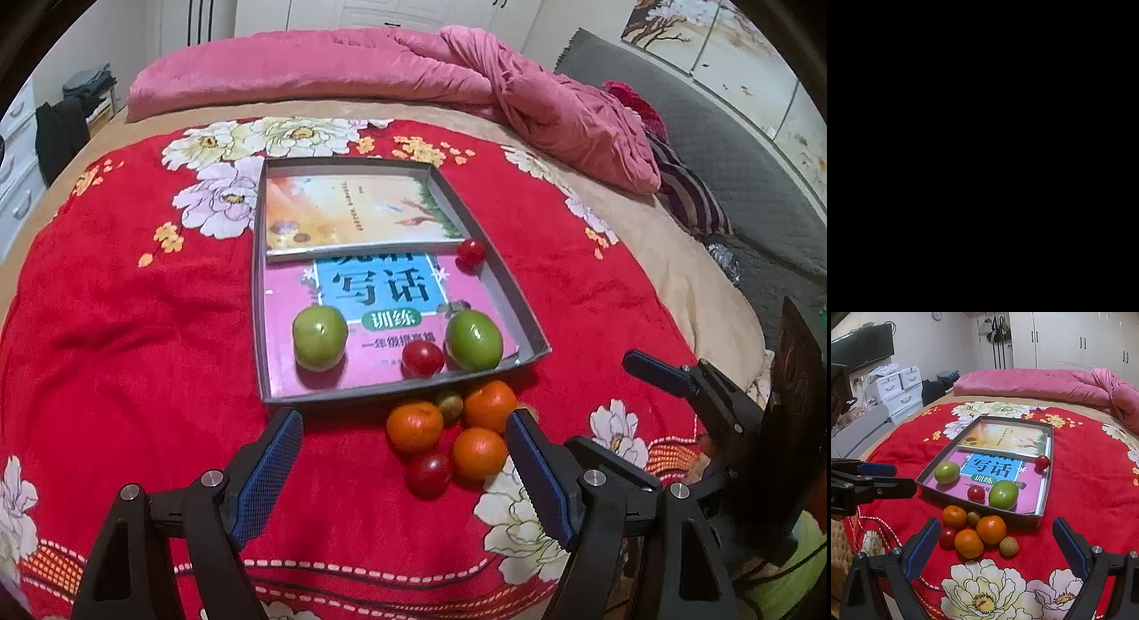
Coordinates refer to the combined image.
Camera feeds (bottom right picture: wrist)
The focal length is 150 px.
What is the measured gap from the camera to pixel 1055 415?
456mm

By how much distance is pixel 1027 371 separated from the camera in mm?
810

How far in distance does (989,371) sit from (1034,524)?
0.982m

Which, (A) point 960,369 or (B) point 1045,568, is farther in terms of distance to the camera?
(A) point 960,369

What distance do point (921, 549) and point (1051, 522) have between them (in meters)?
0.186

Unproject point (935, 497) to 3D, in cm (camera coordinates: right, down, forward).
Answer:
(-9.0, 5.4, 25.2)

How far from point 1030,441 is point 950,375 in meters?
2.207

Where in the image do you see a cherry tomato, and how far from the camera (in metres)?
[947, 537], 0.190 metres

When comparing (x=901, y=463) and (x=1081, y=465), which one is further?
(x=901, y=463)

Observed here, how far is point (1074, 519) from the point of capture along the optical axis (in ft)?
0.614

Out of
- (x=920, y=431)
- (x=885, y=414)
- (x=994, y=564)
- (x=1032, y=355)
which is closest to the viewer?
(x=994, y=564)

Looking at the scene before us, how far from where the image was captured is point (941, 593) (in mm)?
138

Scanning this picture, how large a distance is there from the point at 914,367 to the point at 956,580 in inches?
70.99

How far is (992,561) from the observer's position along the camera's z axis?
6.74 inches

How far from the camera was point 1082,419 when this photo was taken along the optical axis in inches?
16.54

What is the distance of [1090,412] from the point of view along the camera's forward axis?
52.9 cm

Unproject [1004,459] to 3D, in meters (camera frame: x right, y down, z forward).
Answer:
(0.042, -0.015, 0.322)

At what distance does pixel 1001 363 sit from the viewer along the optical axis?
2.769 m
